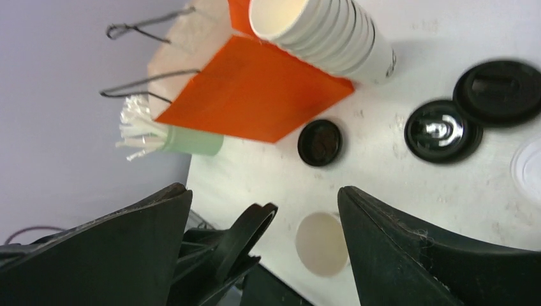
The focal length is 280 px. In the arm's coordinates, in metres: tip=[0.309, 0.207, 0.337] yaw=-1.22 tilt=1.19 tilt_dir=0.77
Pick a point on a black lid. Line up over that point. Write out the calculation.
Black lid: pixel (496, 95)
Going straight down, the gripper lands at: (436, 189)
Error right in the picture ≈ 0.079 m
Error up in the picture ≈ 0.105 m
Picture right, in the arm's axes = (cos(yaw), sin(yaw)) = (cos(-1.22), sin(-1.22)) = (0.344, -0.939)
Picture up, in the arm's axes = (-sin(yaw), cos(yaw)) = (0.939, 0.344)
Move = error right × picture right + error up × picture up = 0.079 × (0.344, -0.939) + 0.105 × (0.939, 0.344) = (0.126, -0.038) m
New position = tip + move = (0.309, 0.207) + (0.126, -0.038) = (0.435, 0.169) m
Length of the move = √(0.126² + (-0.038)²) = 0.132 m
Lined up already (within 0.02 m)? 0.132 ≥ 0.02, so no
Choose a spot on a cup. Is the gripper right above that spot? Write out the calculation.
Cup: pixel (320, 240)
Going straight down, the gripper lands at: (436, 189)
Error right in the picture ≈ -0.137 m
Error up in the picture ≈ -0.074 m
Picture right, in the arm's axes = (cos(yaw), sin(yaw)) = (cos(-1.22), sin(-1.22)) = (0.344, -0.939)
Picture up, in the arm's axes = (-sin(yaw), cos(yaw)) = (0.939, 0.344)
Move = error right × picture right + error up × picture up = -0.137 × (0.344, -0.939) + (-0.074) × (0.939, 0.344) = (-0.117, 0.103) m
New position = tip + move = (0.309, 0.207) + (-0.117, 0.103) = (0.192, 0.310) m
Length of the move = √((-0.117)² + 0.103²) = 0.156 m
Lined up (within 0.02 m)? 0.156 ≥ 0.02, so no
